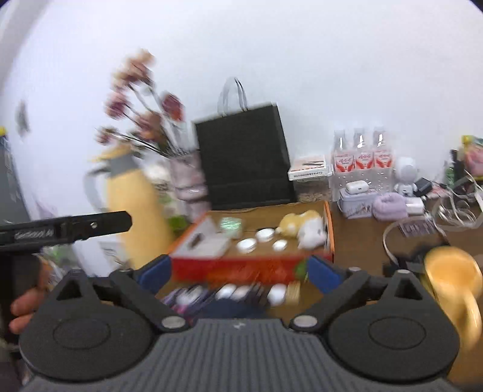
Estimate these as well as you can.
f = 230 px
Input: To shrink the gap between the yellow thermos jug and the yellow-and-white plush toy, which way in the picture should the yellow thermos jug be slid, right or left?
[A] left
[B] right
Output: B
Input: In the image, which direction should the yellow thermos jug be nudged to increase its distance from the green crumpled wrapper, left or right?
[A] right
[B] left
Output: B
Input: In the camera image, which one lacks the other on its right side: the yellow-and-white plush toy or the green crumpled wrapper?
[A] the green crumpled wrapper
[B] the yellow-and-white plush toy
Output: B
